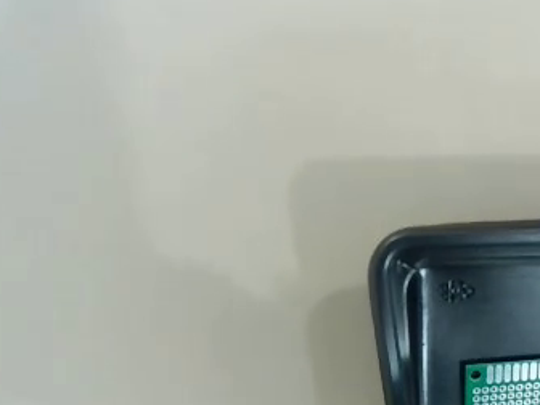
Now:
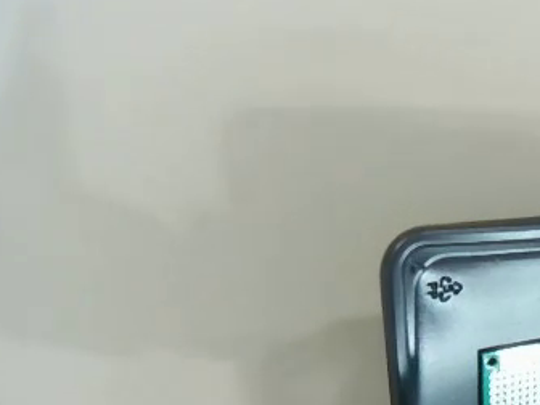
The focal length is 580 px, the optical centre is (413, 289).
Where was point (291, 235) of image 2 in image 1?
[256, 279]
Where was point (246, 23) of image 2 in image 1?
[198, 22]
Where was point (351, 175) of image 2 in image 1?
[326, 208]
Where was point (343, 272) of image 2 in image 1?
[319, 323]
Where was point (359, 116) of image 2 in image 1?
[335, 134]
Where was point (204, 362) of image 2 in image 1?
out of view
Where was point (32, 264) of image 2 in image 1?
out of view
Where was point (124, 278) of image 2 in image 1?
[71, 324]
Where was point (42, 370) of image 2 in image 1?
out of view
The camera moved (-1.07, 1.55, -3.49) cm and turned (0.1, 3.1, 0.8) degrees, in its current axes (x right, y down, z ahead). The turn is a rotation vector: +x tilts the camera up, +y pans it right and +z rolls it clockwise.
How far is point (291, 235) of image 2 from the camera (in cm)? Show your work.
In image 1: (256, 279)
Lens distortion: small
Without the rotation = (256, 279) rotated by (-0.1, -3.1, -0.8) degrees = (222, 282)
Disparity in x = 222 - 291 = -69 px
Pixels from centre = 222 - 413 = -191 px
Depth = (focal length * move right - pixels from centre * move ahead) / disparity = (580 * (-1.07) - (-191) * (-3.49)) / (-69) = (-620.6 - 666.59) / (-69) = -1287.19 / (-69) = 18.7 cm
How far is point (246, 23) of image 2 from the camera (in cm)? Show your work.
In image 1: (198, 22)
Lens distortion: too large to triangulate
Depth by eye: about 16.0 cm
